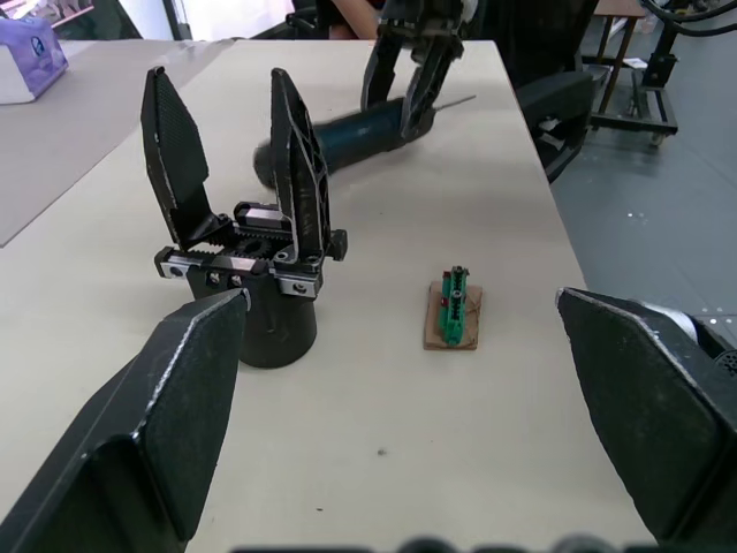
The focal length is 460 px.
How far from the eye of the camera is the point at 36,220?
1.165 ft

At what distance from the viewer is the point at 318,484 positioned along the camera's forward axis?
18.6cm

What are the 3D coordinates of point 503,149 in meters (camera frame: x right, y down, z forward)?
(0.119, -0.111, 0.401)

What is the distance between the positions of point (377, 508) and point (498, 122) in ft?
1.244

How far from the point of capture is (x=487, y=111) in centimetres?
46.7

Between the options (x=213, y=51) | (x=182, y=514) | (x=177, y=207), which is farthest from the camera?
(x=213, y=51)

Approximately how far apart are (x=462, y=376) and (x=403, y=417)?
3.7 cm

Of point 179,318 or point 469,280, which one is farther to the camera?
point 469,280

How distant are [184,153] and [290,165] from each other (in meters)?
0.053

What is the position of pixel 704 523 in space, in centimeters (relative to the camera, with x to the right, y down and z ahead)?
(4.6, 3.4, 6.2)

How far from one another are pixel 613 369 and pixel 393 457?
0.133 m

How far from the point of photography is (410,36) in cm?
34.5

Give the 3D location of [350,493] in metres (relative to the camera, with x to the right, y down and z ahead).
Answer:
(-0.007, 0.088, 0.183)

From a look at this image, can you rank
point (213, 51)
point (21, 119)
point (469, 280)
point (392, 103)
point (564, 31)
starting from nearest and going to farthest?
point (469, 280), point (392, 103), point (21, 119), point (213, 51), point (564, 31)

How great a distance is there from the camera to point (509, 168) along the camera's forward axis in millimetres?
376

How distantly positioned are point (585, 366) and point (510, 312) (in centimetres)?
16.9

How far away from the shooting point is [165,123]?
0.568 ft

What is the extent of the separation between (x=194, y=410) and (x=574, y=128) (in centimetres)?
112.9

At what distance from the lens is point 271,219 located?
21.9 cm

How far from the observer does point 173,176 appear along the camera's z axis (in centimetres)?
18.4

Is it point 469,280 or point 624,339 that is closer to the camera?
point 624,339

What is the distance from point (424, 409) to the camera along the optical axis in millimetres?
211

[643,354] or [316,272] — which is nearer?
[643,354]
